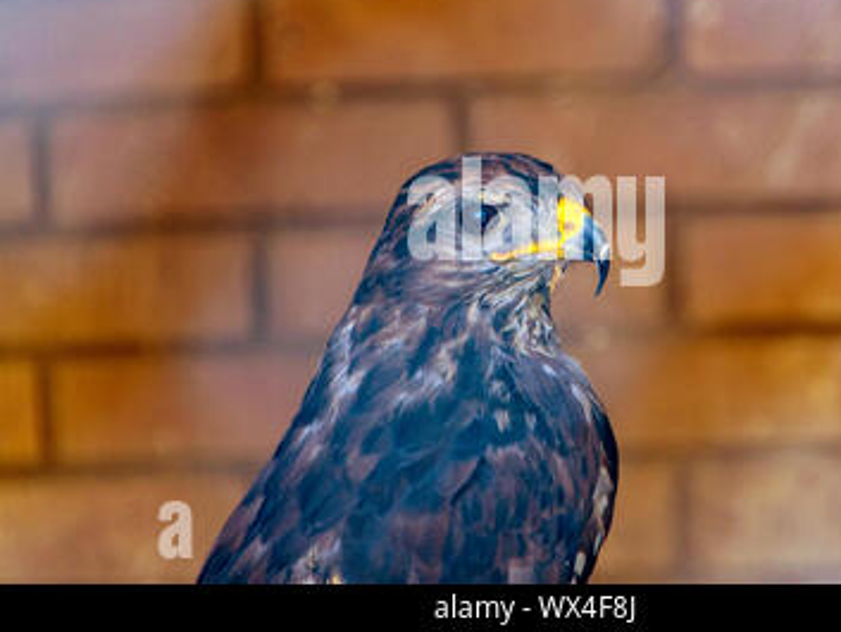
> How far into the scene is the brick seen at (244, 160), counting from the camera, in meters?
Looks like 0.763 m.
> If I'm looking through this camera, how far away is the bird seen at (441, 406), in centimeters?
Its depth is about 70.0 cm.
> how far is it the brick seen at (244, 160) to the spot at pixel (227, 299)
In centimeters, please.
Around 7.1 cm, point to point.
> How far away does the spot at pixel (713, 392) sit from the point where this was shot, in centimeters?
I'd estimate 77.2 cm.
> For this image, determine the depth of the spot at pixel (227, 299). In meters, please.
Its depth is about 0.764 m.
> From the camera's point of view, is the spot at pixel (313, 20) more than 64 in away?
Nope.
